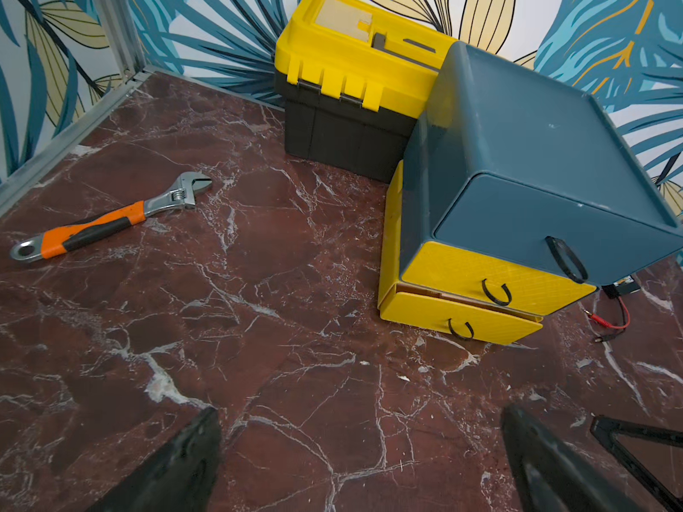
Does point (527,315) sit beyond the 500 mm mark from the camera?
no
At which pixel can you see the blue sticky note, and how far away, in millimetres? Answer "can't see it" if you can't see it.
can't see it
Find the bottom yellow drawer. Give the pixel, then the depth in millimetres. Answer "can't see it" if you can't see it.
(457,314), 325 mm
